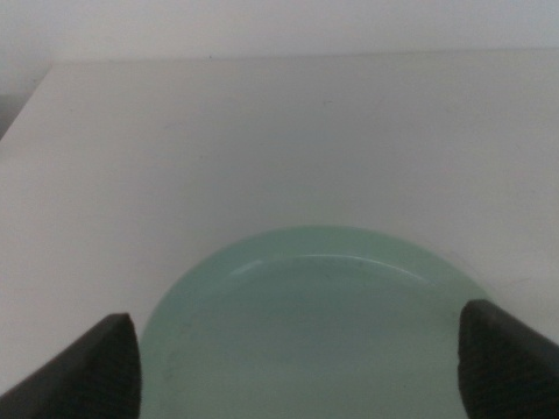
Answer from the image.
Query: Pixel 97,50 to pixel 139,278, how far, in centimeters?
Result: 37.5
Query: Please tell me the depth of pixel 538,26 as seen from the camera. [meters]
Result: 0.595
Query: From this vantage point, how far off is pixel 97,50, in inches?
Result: 23.6
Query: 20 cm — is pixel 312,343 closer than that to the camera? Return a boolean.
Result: false
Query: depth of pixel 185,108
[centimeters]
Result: 50.7
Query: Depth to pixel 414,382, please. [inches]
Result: 10.0
